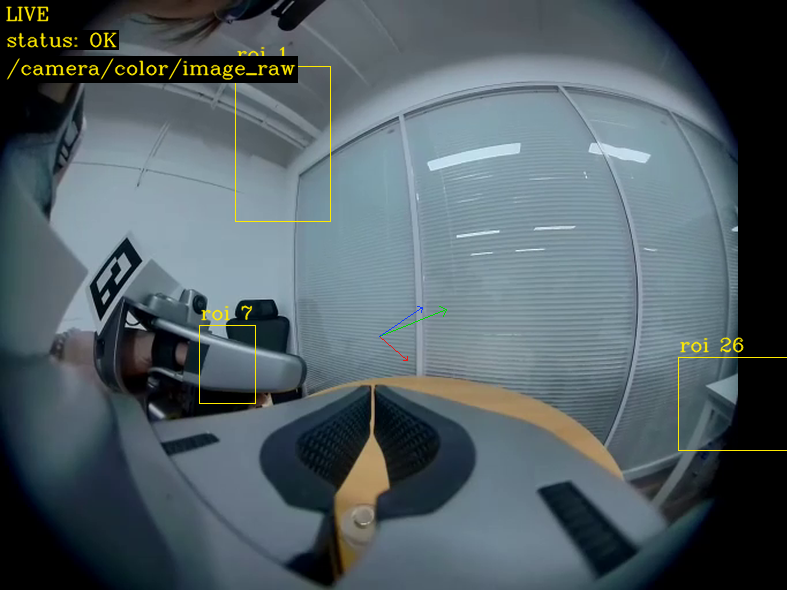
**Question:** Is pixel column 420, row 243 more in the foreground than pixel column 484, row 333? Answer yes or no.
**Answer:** no

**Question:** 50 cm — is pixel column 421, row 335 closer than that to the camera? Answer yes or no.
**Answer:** no

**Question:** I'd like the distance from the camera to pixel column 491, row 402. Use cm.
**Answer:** approx. 50.6 cm

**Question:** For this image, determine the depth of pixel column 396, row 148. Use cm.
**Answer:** approx. 86.9 cm

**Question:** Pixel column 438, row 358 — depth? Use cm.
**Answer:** approx. 80.9 cm

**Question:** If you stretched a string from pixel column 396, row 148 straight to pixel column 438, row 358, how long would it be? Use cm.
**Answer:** approx. 124.8 cm

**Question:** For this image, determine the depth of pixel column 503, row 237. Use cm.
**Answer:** approx. 62.6 cm

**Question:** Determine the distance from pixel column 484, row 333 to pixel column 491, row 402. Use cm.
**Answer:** approx. 29.8 cm

